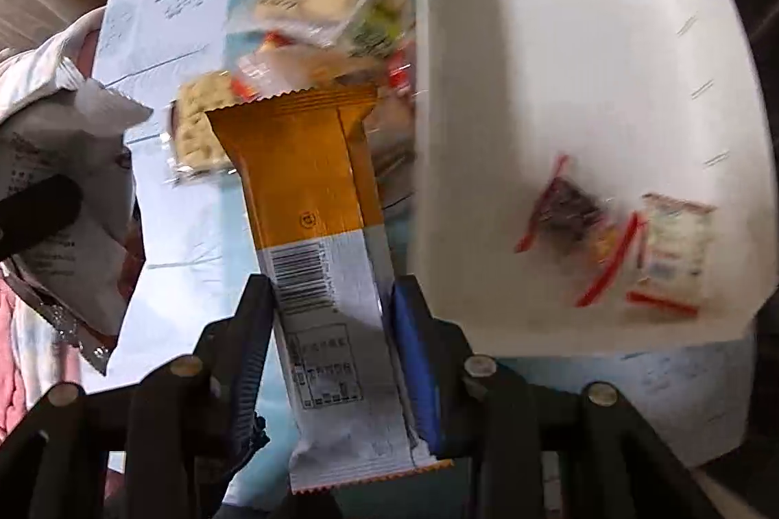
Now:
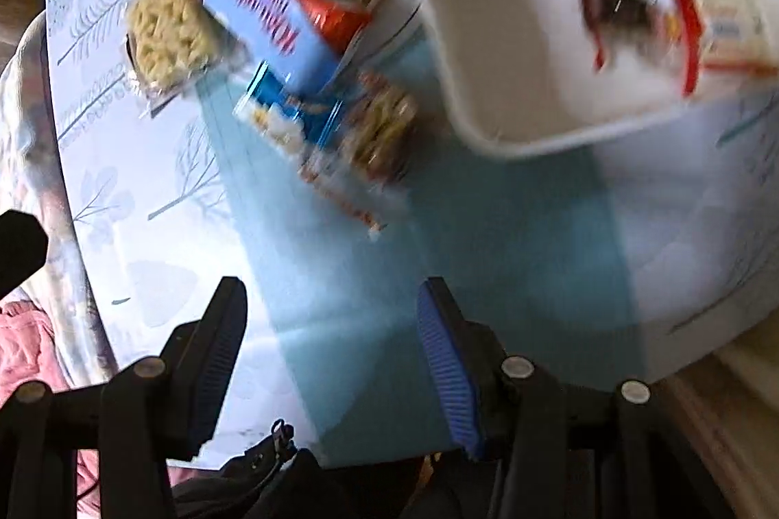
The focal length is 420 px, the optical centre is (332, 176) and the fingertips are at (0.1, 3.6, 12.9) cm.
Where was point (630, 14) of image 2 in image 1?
[574, 222]
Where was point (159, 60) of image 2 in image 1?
[197, 150]
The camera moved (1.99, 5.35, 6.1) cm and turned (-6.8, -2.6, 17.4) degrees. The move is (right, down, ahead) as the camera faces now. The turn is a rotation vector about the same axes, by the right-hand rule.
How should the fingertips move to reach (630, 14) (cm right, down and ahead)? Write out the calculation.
Same point in image 1: (574, 222)
Lens distortion: too large to triangulate
Depth ~ 17.4 cm
Right of the camera ~ 16.3 cm
Down from the camera ~ -8.9 cm
From the fingertips = (right, down, depth) - fingertips = (16.3, -8.9, 17.4) - (0.1, 3.6, 12.9) = (16.2, -12.5, 4.5) cm
If I closed now, would that point be between the fingertips? no
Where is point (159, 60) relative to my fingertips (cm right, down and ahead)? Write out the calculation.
Same point in image 1: (197, 150)
Lens distortion: too large to triangulate
Depth ~ 27.5 cm
Right of the camera ~ -12.4 cm
Down from the camera ~ -8.3 cm
From the fingertips = (right, down, depth) - fingertips = (-12.4, -8.3, 27.5) - (0.1, 3.6, 12.9) = (-12.5, -11.9, 14.6) cm
If I closed now, would that point be between the fingertips? no
